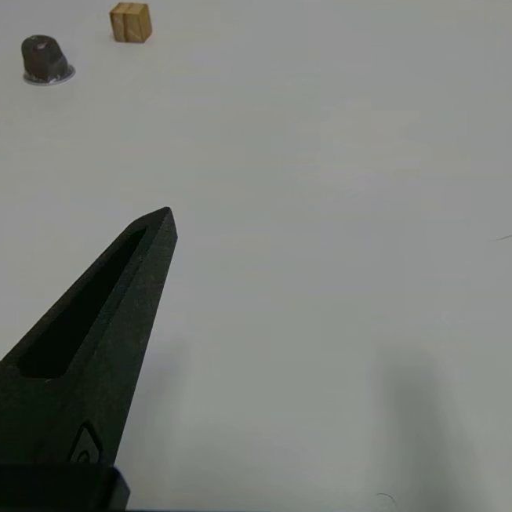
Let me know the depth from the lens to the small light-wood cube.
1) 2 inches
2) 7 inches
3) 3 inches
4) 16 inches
4)
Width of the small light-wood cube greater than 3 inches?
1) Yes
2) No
2)
